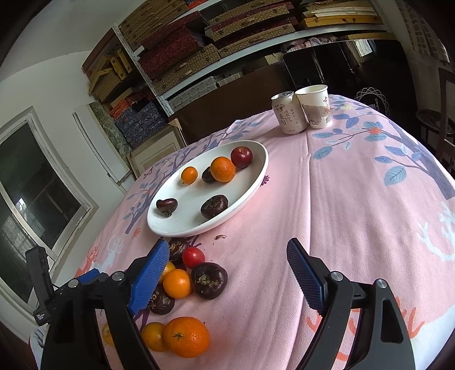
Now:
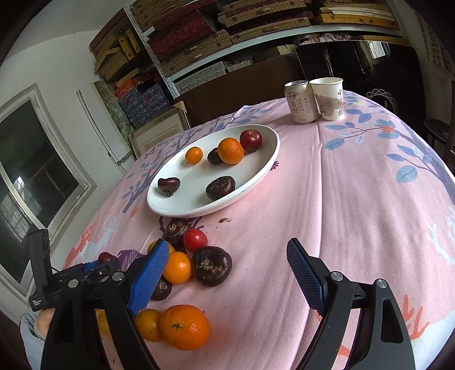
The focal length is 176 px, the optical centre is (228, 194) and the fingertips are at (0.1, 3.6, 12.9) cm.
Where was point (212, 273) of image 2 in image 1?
[209, 287]
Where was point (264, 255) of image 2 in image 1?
[257, 268]
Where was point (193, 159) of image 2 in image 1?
[189, 179]
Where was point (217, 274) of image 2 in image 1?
[213, 288]
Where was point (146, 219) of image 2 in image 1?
[148, 239]
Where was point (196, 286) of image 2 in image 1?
[196, 300]
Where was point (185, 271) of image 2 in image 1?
[185, 286]
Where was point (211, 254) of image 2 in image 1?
[207, 269]
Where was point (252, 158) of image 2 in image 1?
[243, 174]
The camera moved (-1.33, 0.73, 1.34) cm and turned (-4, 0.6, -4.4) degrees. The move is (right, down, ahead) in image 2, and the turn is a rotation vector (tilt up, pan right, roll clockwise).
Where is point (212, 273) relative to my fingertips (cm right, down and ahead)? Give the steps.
In image 1: (209, 287)
Lens distortion: too large to triangulate
Estimated depth ≈ 15.7 cm
Right of the camera ≈ -1.6 cm
Down from the camera ≈ 7.7 cm
Offset = (right, down, depth) − fingertips = (-1.6, 7.7, 15.7) − (0.1, 3.6, 12.9) = (-1.7, 4.1, 2.8) cm
If I closed now, would that point be between the fingertips? no
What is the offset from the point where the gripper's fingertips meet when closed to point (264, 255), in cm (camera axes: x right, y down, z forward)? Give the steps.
In image 1: (257, 268)
Lens distortion: small
Without the rotation = (257, 268) rotated by (4, -0.6, 4.4) degrees = (249, 256)
Disparity in x = 249 − 264 = -15 px
Pixels from centre = 249 − 228 = 21 px
Depth = (focal length × move right − pixels from centre × move ahead) ÷ disparity = (176 × (-1.33) − 21 × 1.34) ÷ (-15) = (-234.08 − 28.14) ÷ (-15) = -262.22 ÷ (-15) = 17.5 cm
Right of the camera ≈ 3.8 cm
Down from the camera ≈ 6.5 cm
Offset = (right, down, depth) − fingertips = (3.8, 6.5, 17.5) − (0.1, 3.6, 12.9) = (3.7, 2.9, 4.6) cm
If I closed now, would that point be between the fingertips? no
